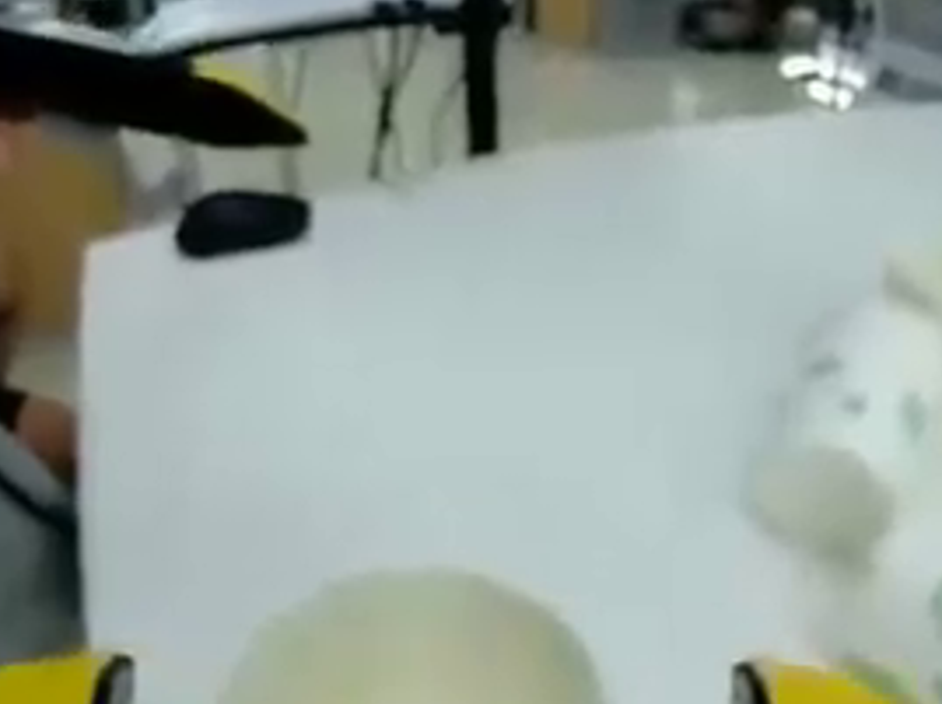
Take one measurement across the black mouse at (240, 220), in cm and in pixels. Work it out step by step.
True span ≈ 9.4 cm
Opposite edges: (178, 231), (309, 209)
Span in the image = sqrt((309 - 178)^2 + (231 - 209)^2) = 133 px
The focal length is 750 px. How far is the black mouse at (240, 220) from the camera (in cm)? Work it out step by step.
Depth = focal length * true span / span in the image = 750 * 9.4 / 133 = 53.0 cm
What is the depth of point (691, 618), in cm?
22.5
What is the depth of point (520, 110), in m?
3.64
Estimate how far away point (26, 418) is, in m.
0.57
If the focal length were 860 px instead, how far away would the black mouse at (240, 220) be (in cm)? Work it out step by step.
Depth = focal length * true span / span in the image = 860 * 9.4 / 133 = 60.8 cm
